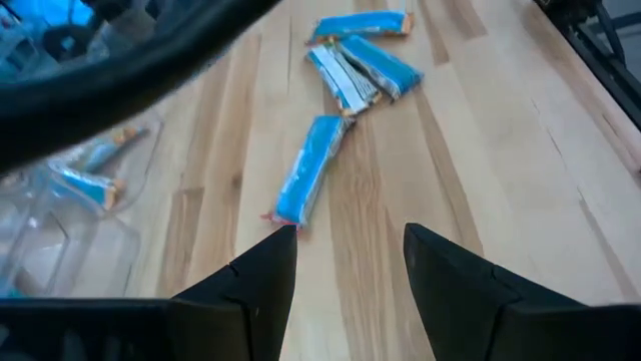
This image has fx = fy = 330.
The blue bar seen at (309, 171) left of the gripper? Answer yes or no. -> yes
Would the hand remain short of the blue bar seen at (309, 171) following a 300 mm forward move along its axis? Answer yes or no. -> no
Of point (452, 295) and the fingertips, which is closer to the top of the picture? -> the fingertips
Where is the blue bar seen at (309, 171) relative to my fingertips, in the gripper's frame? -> 22 mm to the left; 31 mm down; 170 mm forward
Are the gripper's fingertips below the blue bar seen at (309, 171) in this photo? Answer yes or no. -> yes
